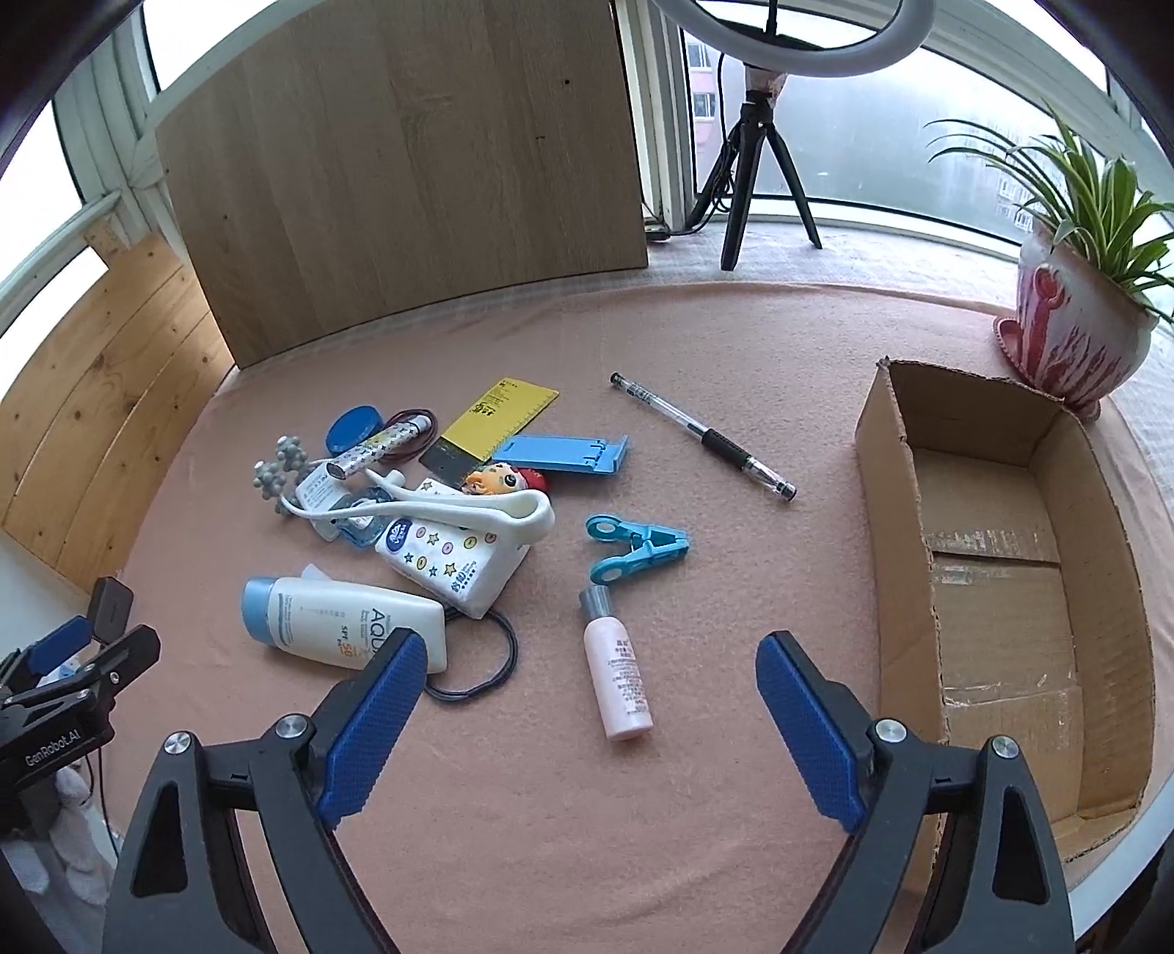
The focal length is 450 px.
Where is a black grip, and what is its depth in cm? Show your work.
Location: (711, 439)
Opposite edges: (703, 434), (746, 462)
Apparent size = √((746 − 703)² + (462 − 434)²) = 51 px
Actual size ≈ 3.0 cm
Distance from the camera = focal length × actual size / apparent size = 450 × 3.0 / 51 = 26.5 cm
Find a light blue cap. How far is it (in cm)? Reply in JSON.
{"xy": [254, 601], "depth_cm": 21.3}
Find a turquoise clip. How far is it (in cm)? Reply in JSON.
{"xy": [654, 544], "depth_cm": 22.9}
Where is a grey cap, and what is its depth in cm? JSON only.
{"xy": [596, 597], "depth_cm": 20.9}
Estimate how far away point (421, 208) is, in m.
0.353
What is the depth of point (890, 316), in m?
0.320
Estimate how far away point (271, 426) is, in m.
0.365
